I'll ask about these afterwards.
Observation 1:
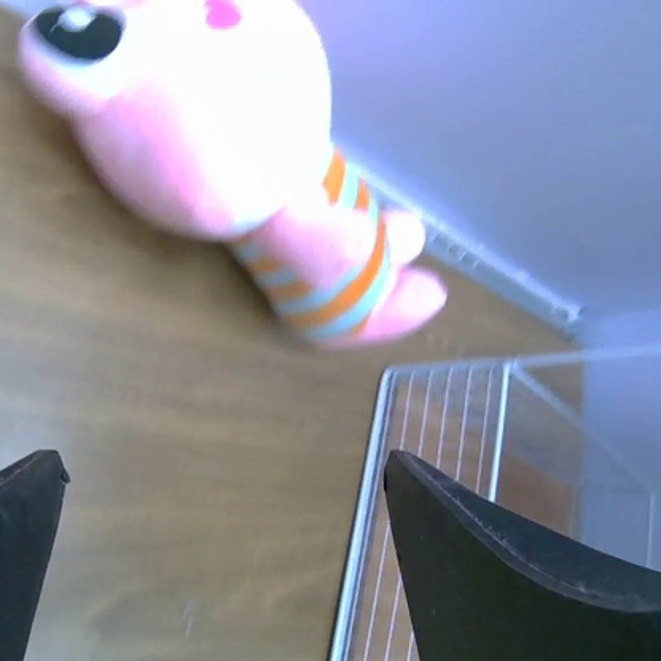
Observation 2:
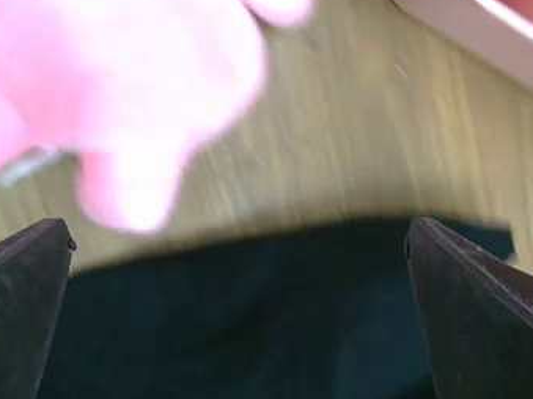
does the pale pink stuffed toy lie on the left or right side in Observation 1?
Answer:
left
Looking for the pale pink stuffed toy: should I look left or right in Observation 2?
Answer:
left
